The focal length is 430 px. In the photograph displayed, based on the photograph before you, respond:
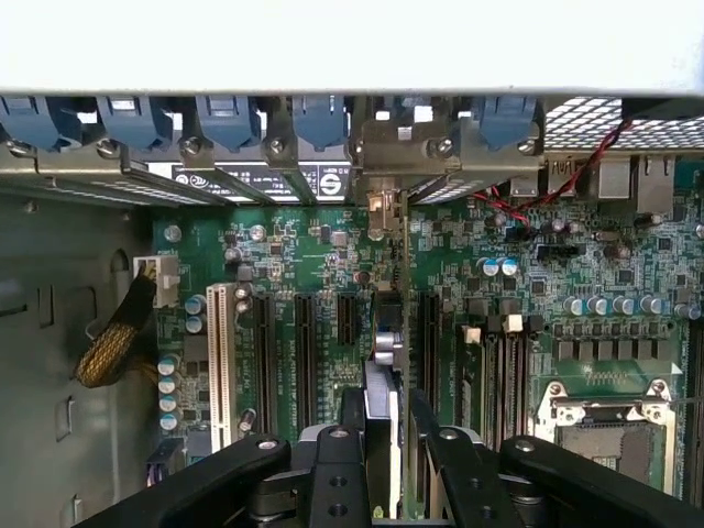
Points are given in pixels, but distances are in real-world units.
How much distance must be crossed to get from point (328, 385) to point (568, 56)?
18.6 centimetres

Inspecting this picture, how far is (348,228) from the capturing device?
215mm

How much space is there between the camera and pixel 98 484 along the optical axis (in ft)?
0.58

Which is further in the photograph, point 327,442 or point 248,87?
point 327,442

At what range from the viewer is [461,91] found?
0.211 feet

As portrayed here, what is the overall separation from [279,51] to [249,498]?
0.09 meters

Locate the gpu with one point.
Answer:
(402,276)

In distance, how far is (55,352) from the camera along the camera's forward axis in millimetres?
152

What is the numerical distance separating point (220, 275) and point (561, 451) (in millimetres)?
167

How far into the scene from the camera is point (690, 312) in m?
0.22

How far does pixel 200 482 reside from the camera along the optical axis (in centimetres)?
8.5

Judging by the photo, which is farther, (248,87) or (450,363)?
(450,363)

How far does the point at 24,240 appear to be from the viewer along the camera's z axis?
0.14 metres

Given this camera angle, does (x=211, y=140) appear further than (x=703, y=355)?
No

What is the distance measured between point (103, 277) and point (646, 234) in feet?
0.85

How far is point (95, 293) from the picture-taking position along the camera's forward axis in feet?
0.58

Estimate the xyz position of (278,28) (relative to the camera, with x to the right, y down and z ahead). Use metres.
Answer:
(-0.010, -0.034, 0.061)

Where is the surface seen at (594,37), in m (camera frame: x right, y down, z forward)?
(0.036, -0.034, 0.064)
